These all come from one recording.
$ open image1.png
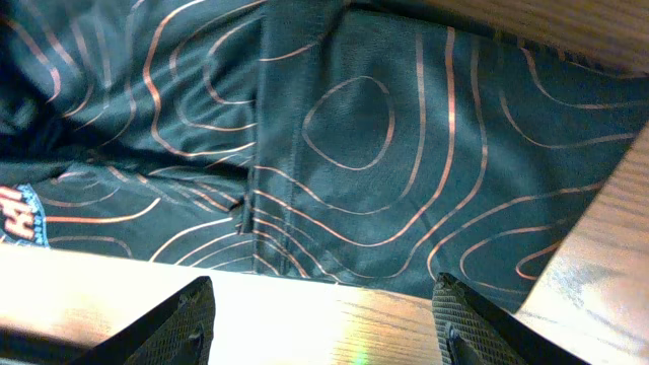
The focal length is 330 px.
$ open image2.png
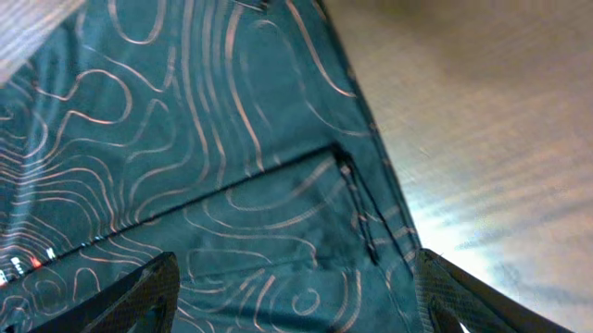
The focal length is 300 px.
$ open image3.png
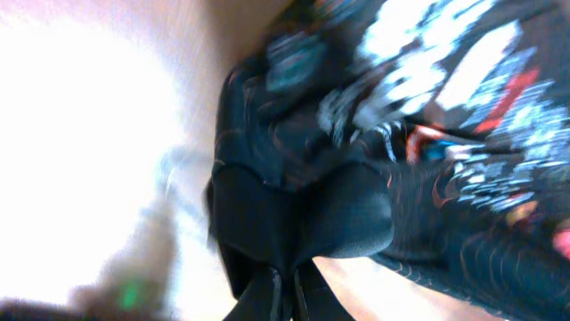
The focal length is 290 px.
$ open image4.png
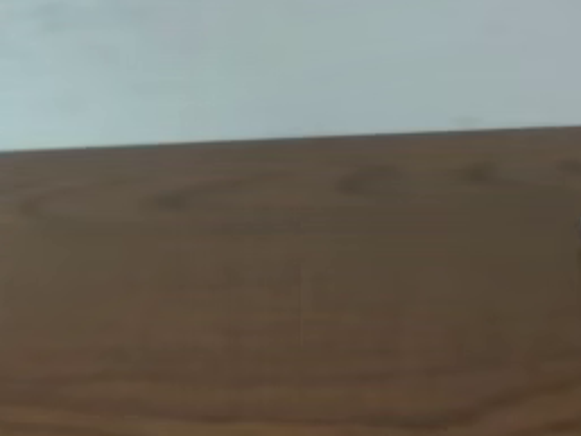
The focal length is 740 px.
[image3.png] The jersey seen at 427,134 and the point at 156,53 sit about 269mm from each other.
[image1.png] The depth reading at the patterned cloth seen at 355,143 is 160mm.
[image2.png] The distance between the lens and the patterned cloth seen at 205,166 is 218mm.
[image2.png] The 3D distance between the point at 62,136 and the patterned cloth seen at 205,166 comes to 136mm.
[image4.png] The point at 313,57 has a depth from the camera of 589mm.
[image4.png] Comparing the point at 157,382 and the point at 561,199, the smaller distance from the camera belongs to the point at 157,382.
